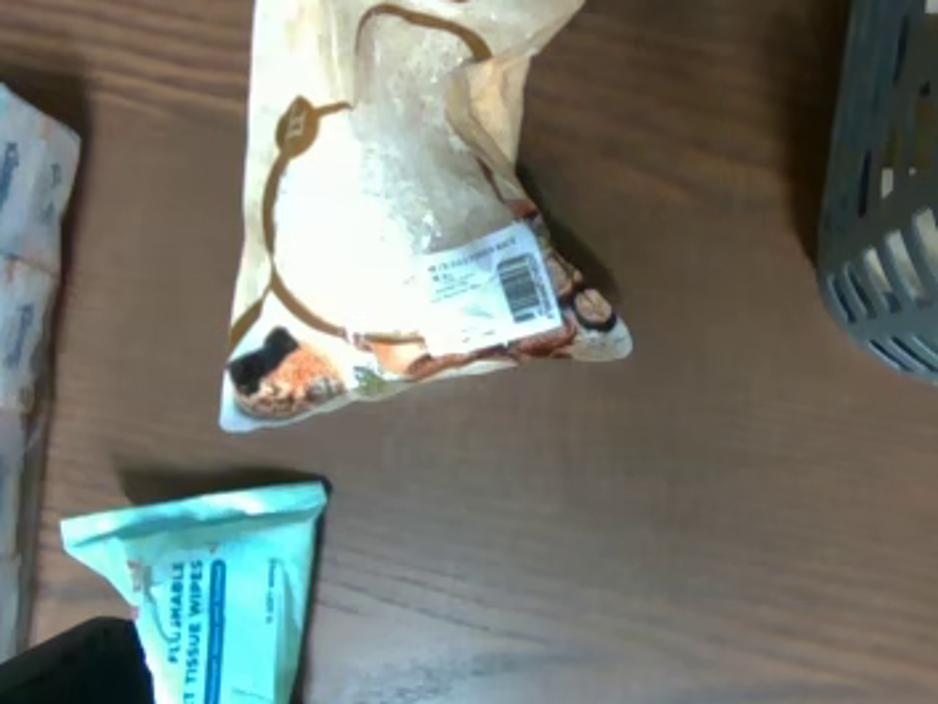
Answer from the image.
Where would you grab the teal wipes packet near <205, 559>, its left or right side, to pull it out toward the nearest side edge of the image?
left
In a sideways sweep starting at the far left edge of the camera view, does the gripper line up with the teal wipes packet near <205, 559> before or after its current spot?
before
